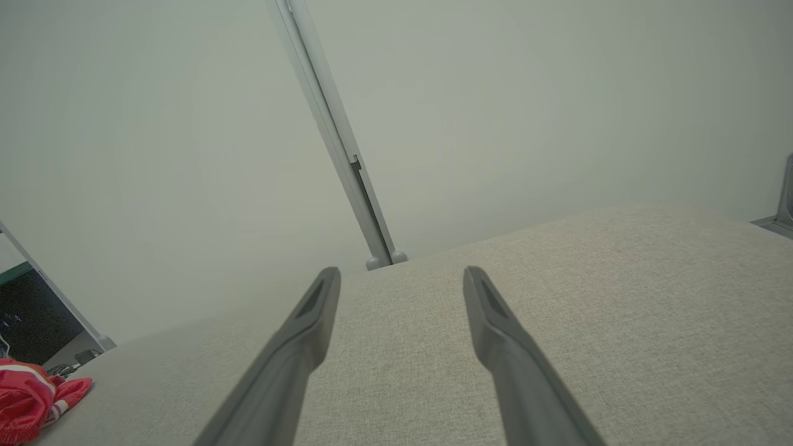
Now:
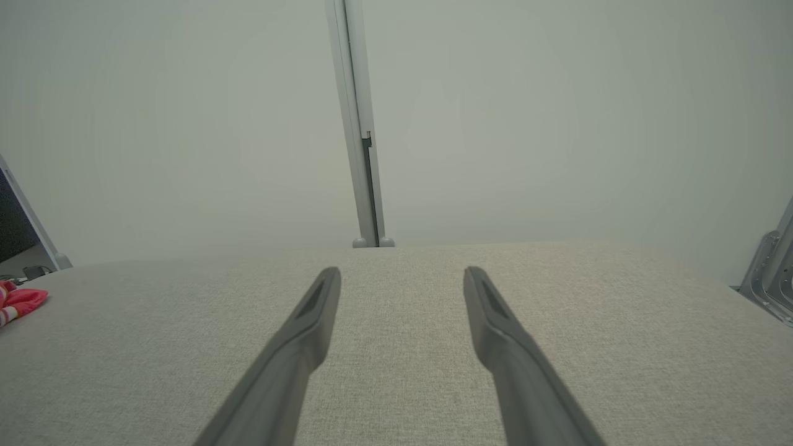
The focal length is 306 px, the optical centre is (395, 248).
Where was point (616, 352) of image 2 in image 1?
[641, 328]
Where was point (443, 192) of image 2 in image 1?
[442, 194]
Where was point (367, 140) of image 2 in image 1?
[355, 163]
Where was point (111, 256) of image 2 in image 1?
[149, 327]
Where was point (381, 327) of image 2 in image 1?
[397, 350]
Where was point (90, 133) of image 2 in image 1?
[104, 219]
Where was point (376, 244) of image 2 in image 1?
[389, 261]
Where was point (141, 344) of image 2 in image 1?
[178, 413]
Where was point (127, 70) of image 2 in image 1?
[123, 155]
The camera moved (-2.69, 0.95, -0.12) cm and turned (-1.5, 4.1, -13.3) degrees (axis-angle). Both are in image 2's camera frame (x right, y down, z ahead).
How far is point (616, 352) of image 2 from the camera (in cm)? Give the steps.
Match in image 1: (641, 328)
Lens distortion: small
Without the rotation = (641, 328) rotated by (1.5, -4.1, 13.3) degrees = (583, 365)
Shift in x = 583 - 616 = -33 px
Pixels from centre = 583 - 395 = 188 px
Depth = (focal length · move right - pixels from centre · move ahead) / shift = (306 · (-2.69) - 188 · (-0.12)) / (-33) = (-823.14 - (-22.56)) / (-33) = -800.58 / (-33) = 24.3 cm
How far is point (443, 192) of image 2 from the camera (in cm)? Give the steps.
Match in image 1: (442, 194)
Lens distortion: small
Without the rotation = (442, 194) rotated by (1.5, -4.1, 13.3) degrees = (432, 196)
Shift in x = 432 - 443 = -11 px
Pixels from centre = 432 - 395 = 37 px
Depth = (focal length · move right - pixels from centre · move ahead) / shift = (306 · (-2.69) - 37 · (-0.12)) / (-11) = (-823.14 - (-4.44)) / (-11) = -818.7 / (-11) = 74.4 cm
